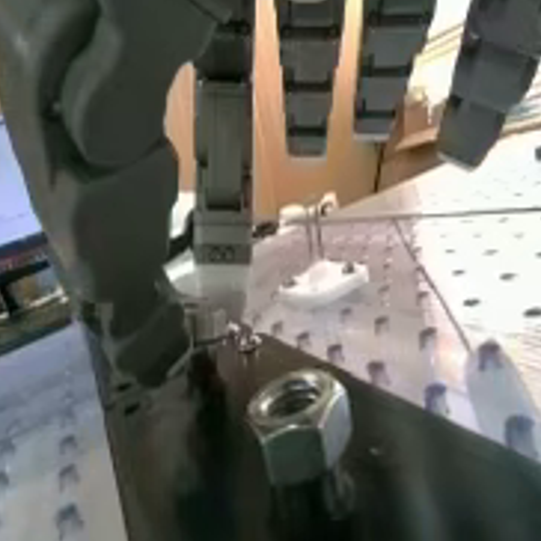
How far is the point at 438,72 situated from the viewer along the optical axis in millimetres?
2948

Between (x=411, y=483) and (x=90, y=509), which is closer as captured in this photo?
(x=411, y=483)

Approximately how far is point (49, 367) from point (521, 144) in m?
0.579

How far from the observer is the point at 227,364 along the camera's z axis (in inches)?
6.28

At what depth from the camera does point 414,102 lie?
308.1cm

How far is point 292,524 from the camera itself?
0.076 meters

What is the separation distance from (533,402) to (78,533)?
121 millimetres

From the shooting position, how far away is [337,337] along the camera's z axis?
0.168 metres

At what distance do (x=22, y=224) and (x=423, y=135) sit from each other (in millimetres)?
2615

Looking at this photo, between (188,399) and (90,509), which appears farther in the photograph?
(188,399)

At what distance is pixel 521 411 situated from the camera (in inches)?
3.75

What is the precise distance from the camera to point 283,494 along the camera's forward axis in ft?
0.248

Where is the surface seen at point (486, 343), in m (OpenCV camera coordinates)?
(0.069, 0.018, 0.127)

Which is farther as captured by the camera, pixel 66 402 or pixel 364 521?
pixel 66 402

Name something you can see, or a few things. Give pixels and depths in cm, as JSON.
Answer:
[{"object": "hex nut", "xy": [301, 426], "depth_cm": 7.1}, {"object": "dark block", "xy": [408, 518], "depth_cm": 7.2}]

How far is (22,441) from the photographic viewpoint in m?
0.179

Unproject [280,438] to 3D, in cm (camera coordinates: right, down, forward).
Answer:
(0.2, 2.2, 7.2)
